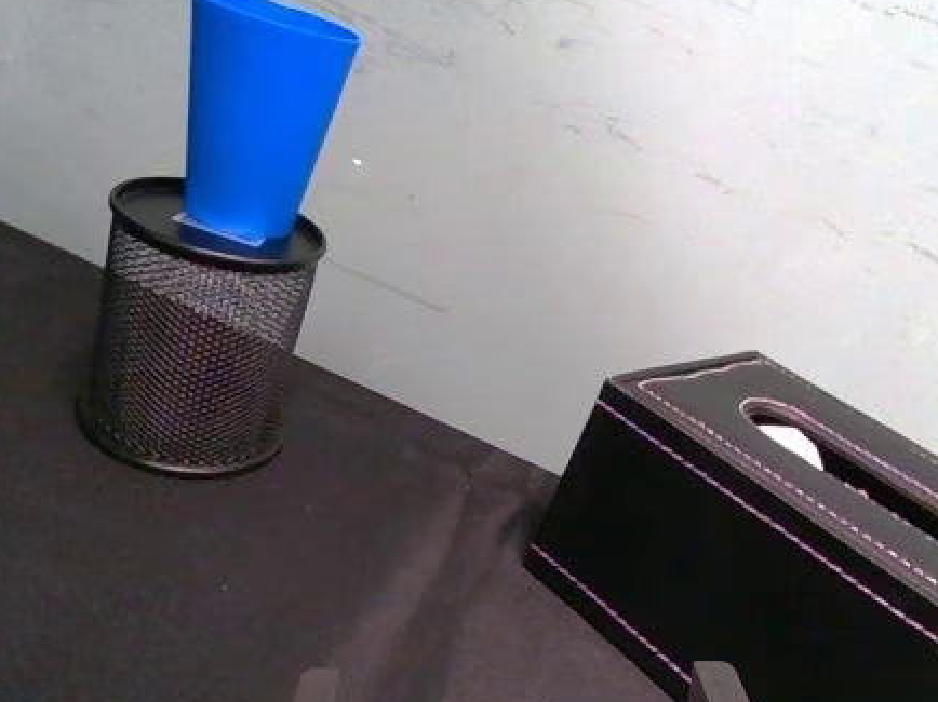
<question>Tell me the width of the blue cup at (271, 63) in the real world. Give it in centimetres. Reply in plain English.</question>
<answer>In reality, the blue cup at (271, 63) is 5.1 centimeters wide.</answer>
<question>What's the span of the blue cup at (271, 63) along its longest direction in centimetres? Reply in plain English.</question>
<answer>In the real world, the longest dimension of the blue cup at (271, 63) is about 9.5 centimeters.</answer>
